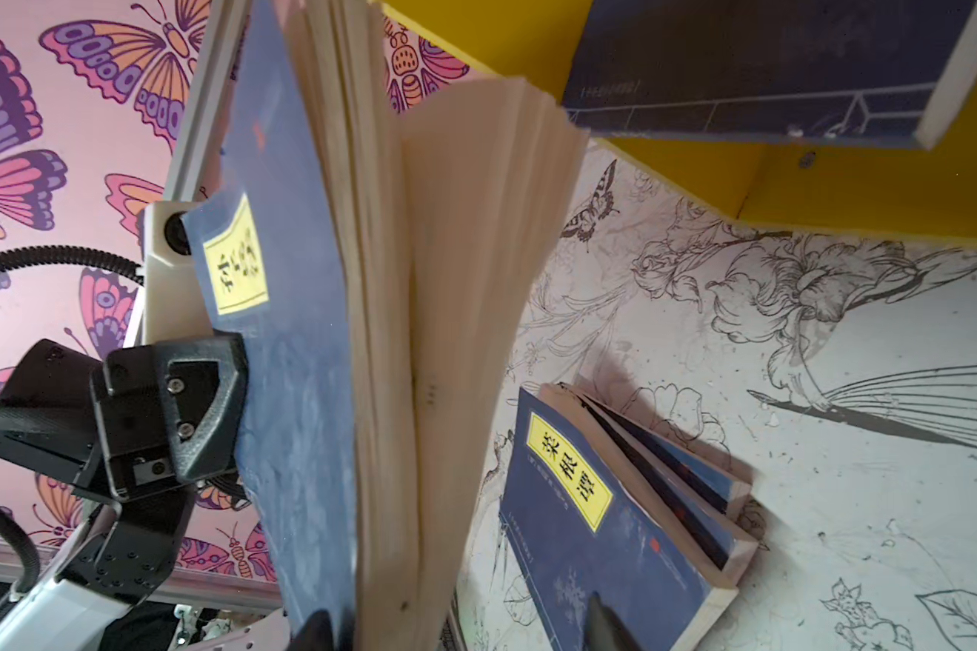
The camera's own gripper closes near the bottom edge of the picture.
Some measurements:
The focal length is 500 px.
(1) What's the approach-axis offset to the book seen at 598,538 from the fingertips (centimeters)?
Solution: 17.4 centimetres
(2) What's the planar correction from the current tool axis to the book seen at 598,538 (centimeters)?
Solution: 9.2 centimetres right / 15.7 centimetres down
